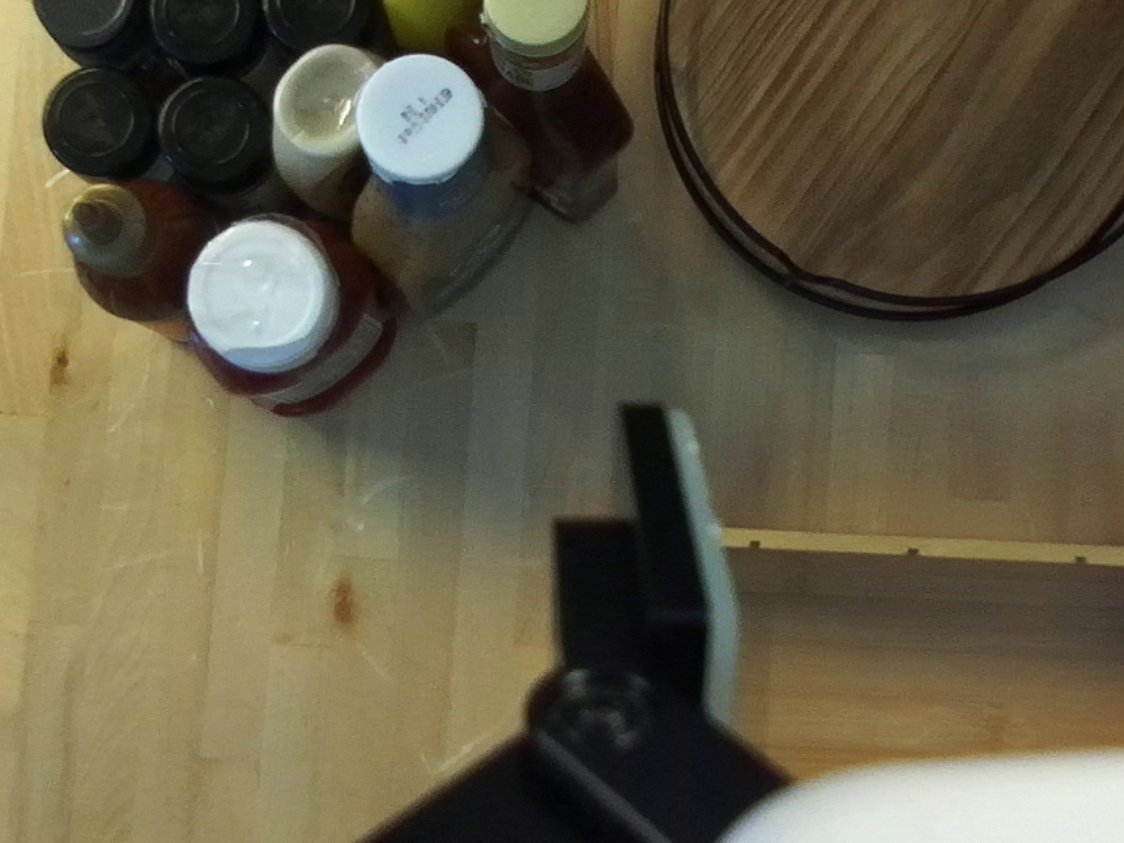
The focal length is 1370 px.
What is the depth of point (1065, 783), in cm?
9.1
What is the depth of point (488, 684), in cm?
63.5
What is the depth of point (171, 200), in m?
0.534
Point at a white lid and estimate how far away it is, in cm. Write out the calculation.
Pixel: (260, 282)
Opposite edges: (206, 245), (321, 347)
Apparent size = sqrt((321 - 206)**2 + (347 - 245)**2) = 154 px
Actual size ~ 5.5 cm
Distance = focal length * actual size / apparent size = 1370 * 5.5 / 154 = 48.9 cm
